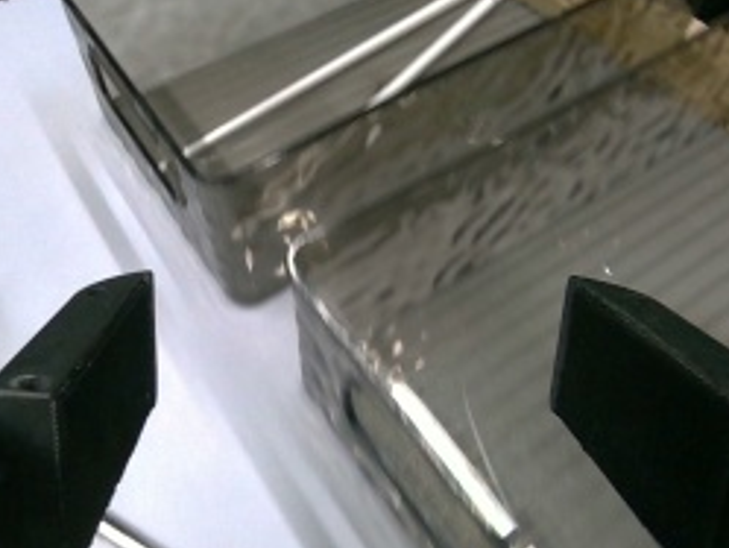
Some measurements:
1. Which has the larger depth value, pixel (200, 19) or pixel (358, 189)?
pixel (200, 19)
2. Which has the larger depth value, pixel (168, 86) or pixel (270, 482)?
pixel (168, 86)
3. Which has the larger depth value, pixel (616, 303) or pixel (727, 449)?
pixel (616, 303)
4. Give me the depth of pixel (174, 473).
216 mm
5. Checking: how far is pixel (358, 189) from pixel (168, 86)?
151 mm
